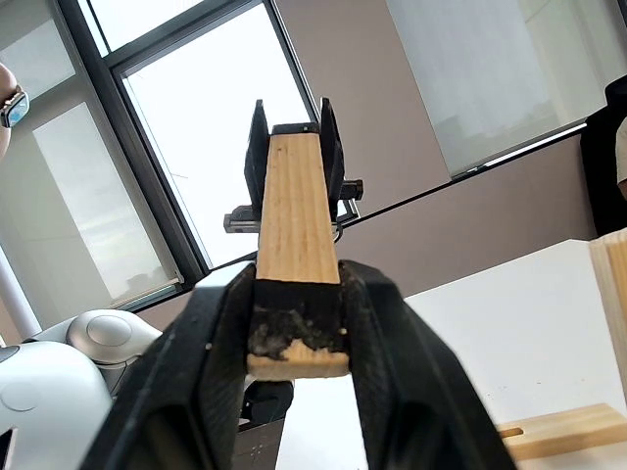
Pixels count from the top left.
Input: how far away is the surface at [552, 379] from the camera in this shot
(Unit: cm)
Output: Maybe 39.2 centimeters.
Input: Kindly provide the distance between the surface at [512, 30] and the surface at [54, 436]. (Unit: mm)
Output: About 2062 millimeters.
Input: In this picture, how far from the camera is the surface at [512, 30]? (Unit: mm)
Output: 1409 millimeters or so.
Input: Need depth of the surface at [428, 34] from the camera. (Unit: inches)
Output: The surface at [428, 34] sits about 57.3 inches away.
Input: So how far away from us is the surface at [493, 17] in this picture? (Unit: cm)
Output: I'd estimate 141.1 centimeters.
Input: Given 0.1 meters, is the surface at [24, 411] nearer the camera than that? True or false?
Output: false
